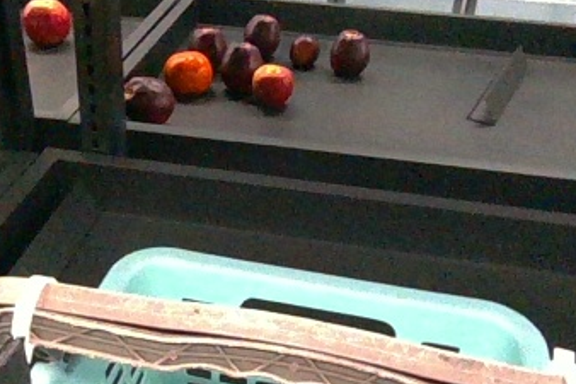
Query: The handle located at x=411, y=378 - right of the hand or not? Answer yes or no.
Result: Yes.
Query: Distance from the jaw tips to the handle located at x=411, y=378 along the approach axis? In centimetres, please. A rough figure will do.
Result: About 11 cm.
Query: Estimate the vertical offset, in the tool frame, from the end-effector axis to the handle located at x=411, y=378. In centimetres, please. A rough figure will do.
Result: 11 cm down.
